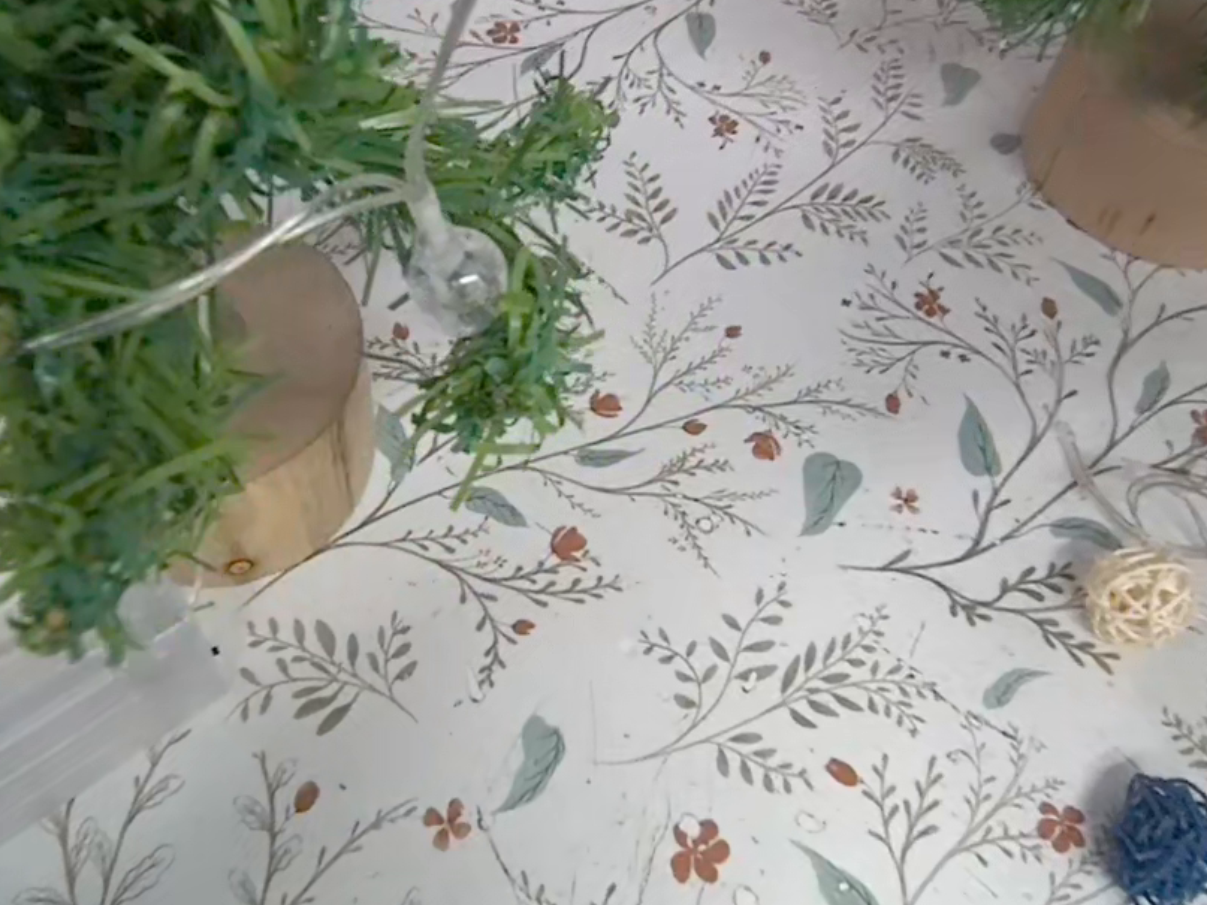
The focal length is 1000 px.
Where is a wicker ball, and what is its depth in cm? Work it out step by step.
Location: (1137, 587)
Endpoints: (1085, 598), (1194, 598)
Size in the image = 1194 − 1085 = 109 px
Physical size ≈ 3.3 cm
Depth = focal length × physical size ÷ size in the image = 1000 × 3.3 ÷ 109 = 30.3 cm
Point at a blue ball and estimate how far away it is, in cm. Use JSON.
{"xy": [1167, 835], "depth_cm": 27.2}
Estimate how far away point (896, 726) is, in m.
0.292
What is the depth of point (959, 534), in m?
0.326
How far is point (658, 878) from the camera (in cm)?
26.6
